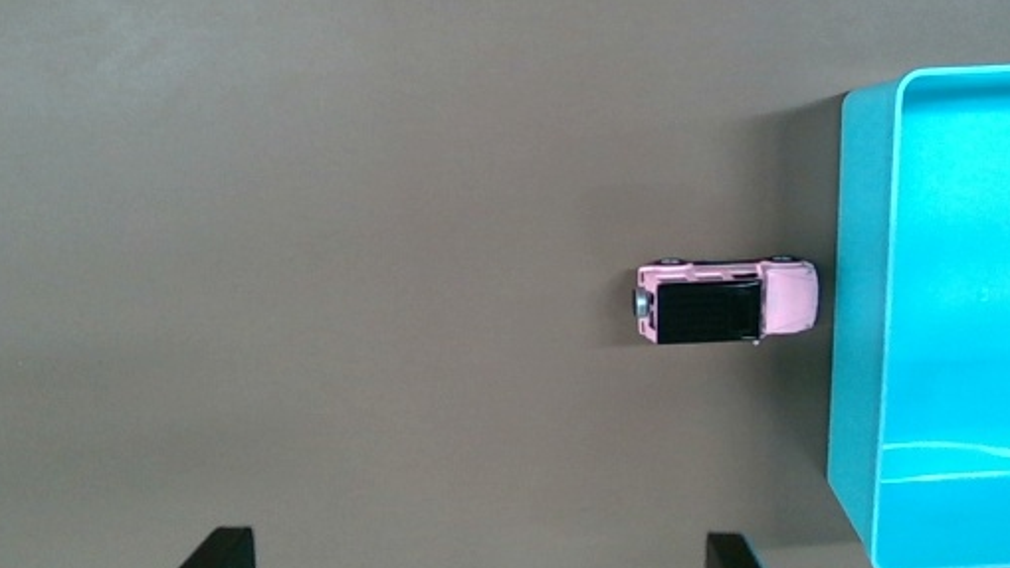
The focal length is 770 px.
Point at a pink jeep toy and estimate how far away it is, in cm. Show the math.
Location: (688, 303)
Edge pixels: (634, 302), (816, 299)
Size in pixels = sqrt((816 - 634)^2 + (302 - 299)^2) = 182 px
True size: about 12.5 cm
Distance from the camera = focal length * true size / size in pixels = 770 * 12.5 / 182 = 52.9 cm
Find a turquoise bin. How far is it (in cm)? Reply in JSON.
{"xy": [997, 442], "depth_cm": 58.6}
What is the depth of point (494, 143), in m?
0.532
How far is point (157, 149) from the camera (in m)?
0.527
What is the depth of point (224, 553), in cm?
13.6
